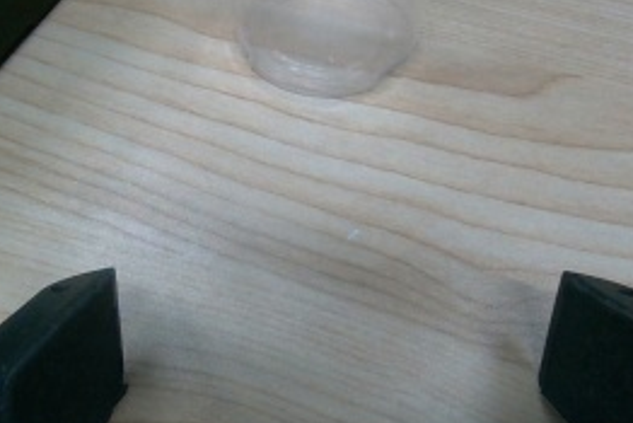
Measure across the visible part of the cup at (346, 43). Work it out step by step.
True size ≈ 4.9 cm
Edges: (237, 43), (416, 43)
Size in the image = 416 - 237 = 179 px
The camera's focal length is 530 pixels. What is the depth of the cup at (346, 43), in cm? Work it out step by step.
Depth = focal length * true size / size in the image = 530 * 4.9 / 179 = 14.5 cm
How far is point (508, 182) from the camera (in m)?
0.122
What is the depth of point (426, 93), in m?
0.135
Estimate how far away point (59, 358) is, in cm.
6.9
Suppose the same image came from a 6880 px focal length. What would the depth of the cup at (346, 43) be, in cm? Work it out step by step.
Depth = focal length * true size / size in the image = 6880 * 4.9 / 179 = 188.3 cm
